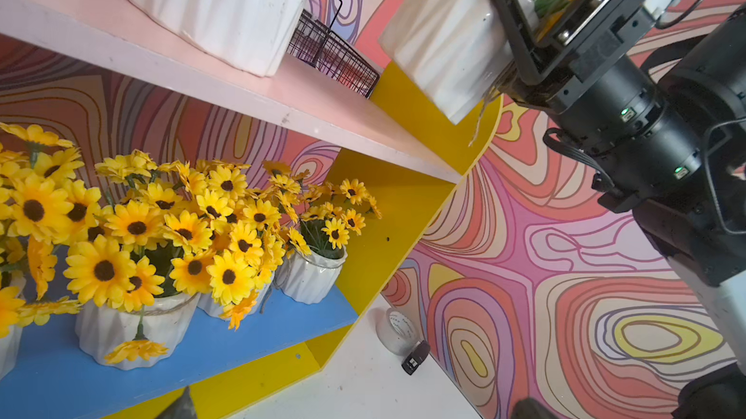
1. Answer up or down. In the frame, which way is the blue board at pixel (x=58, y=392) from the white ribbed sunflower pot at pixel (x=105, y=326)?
down
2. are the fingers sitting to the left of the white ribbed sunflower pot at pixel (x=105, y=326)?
no
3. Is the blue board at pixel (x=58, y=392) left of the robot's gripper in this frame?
yes
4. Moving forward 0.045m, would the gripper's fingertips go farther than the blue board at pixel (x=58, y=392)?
no
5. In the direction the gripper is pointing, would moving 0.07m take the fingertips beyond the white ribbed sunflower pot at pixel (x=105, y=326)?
no
